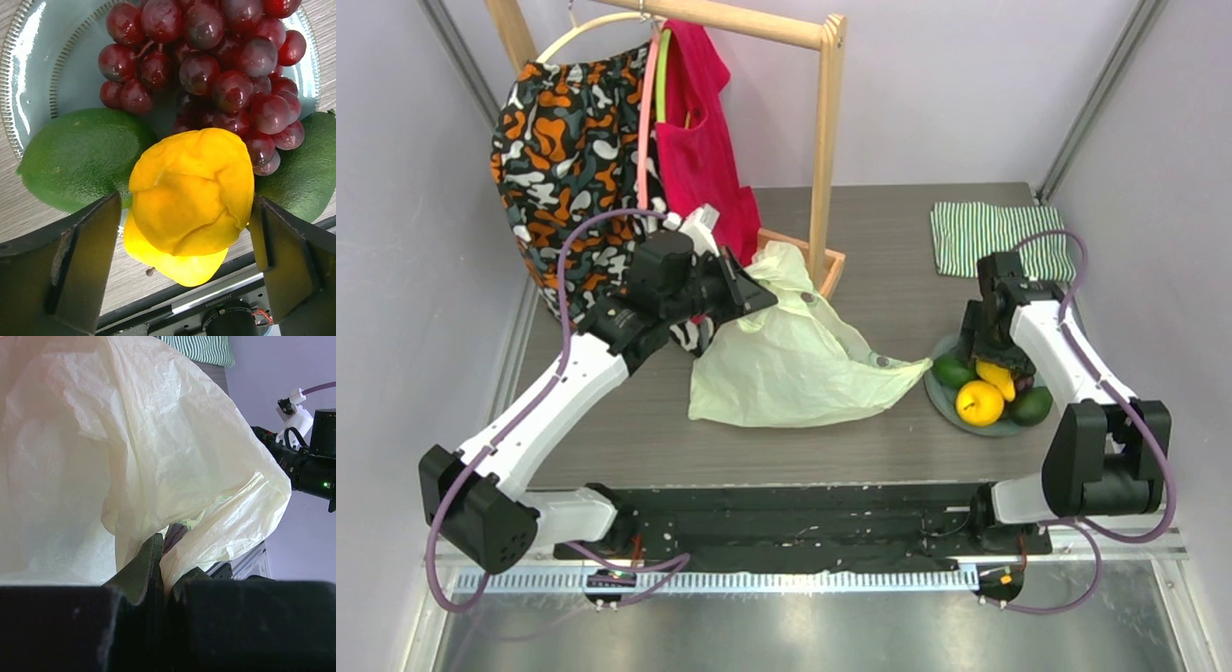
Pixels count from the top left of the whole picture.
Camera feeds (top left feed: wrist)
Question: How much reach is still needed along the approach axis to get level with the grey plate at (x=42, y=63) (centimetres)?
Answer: 7.0cm

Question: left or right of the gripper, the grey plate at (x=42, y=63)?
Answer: left

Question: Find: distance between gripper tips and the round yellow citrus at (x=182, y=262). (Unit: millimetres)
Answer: 45mm

